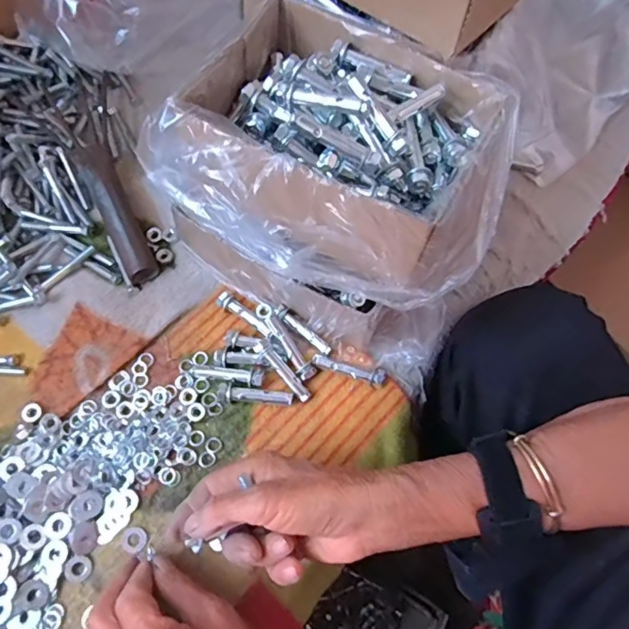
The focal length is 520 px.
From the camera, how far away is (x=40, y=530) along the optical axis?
0.355 m

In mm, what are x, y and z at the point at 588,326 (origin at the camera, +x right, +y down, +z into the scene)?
(200, 9, 381)

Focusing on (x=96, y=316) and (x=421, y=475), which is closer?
(x=421, y=475)

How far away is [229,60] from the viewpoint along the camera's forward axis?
32.8 centimetres

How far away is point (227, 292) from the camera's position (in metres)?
0.432

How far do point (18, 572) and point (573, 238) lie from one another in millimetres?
521

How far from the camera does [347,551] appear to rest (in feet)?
1.024

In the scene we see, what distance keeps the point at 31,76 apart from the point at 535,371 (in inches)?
20.66

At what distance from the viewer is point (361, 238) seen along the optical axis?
0.999ft

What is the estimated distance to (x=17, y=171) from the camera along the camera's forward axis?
0.453 m

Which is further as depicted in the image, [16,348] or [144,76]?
[144,76]

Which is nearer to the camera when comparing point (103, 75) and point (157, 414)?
point (157, 414)

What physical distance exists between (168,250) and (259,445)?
0.182 meters

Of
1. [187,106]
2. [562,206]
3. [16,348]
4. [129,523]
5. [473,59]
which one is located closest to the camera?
[187,106]

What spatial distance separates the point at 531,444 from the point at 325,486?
0.422 ft

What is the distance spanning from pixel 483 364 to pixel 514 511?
11.0cm

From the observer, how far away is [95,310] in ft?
1.401

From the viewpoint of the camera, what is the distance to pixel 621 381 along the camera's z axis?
0.364 meters

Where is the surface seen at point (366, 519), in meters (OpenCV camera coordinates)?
(0.030, 0.118, 0.303)

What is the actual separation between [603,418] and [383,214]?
0.189m

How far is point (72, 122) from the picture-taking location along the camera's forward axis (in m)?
0.479

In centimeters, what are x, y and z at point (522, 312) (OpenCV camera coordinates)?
(15.6, -0.1, 39.2)

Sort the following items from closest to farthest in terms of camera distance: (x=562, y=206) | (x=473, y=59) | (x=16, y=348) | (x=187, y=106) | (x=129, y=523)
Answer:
(x=187, y=106) < (x=473, y=59) < (x=129, y=523) < (x=16, y=348) < (x=562, y=206)
